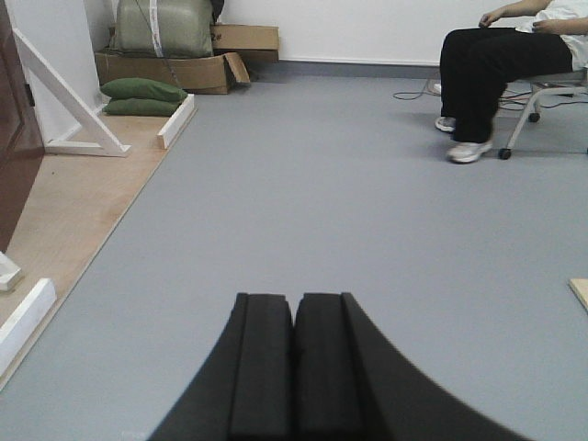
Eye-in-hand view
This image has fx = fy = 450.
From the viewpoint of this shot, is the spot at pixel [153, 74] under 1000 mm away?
Nope
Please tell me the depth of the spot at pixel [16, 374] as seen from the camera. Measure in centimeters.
116.0 cm
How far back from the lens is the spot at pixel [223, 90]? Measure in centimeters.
315.0 cm
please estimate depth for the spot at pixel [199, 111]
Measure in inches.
112.2 in
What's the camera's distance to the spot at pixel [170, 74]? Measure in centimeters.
305.9 cm
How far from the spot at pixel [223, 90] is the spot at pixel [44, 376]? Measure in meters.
2.343 m
